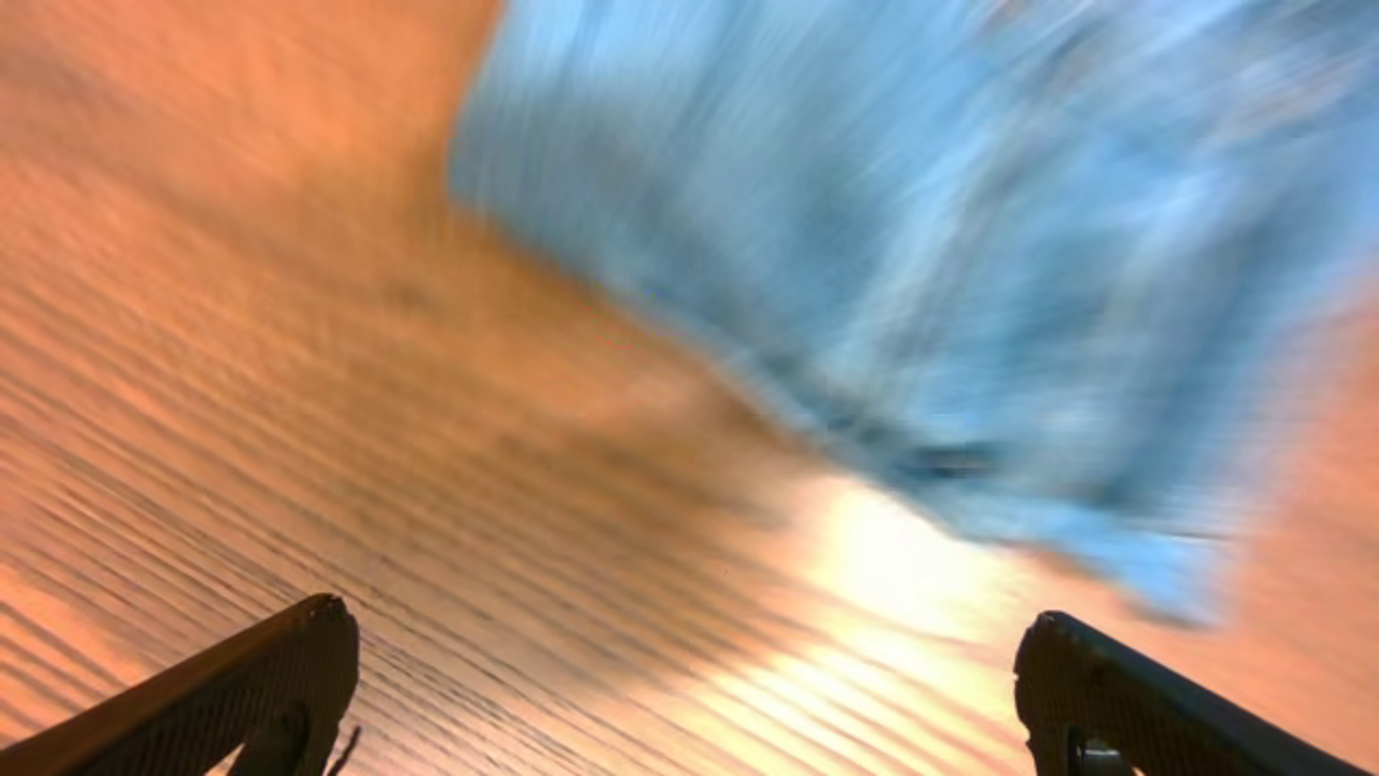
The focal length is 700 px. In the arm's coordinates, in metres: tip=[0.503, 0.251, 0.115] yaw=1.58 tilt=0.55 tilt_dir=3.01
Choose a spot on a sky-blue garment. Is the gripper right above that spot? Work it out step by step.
Sky-blue garment: pixel (994, 216)
Spot straight below the gripper: (656, 532)
Gap right in the picture ≈ 0.110 m
Gap up in the picture ≈ 0.102 m
Picture right, in the arm's axes = (cos(yaw), sin(yaw)) = (cos(1.58), sin(1.58)) = (-0.009, 1.000)
Picture up, in the arm's axes = (-sin(yaw), cos(yaw)) = (-1.000, -0.009)
Move = gap right · picture right + gap up · picture up = 0.110 · (-0.009, 1.000) + 0.102 · (-1.000, -0.009) = (-0.103, 0.109) m
Goal = tip + move = (0.503, 0.251) + (-0.103, 0.109) = (0.400, 0.360) m
Length of the move = √((-0.103)² + 0.109²) = 0.150 m
Lined up (within 0.02 m)? 0.150 ≥ 0.02, so no
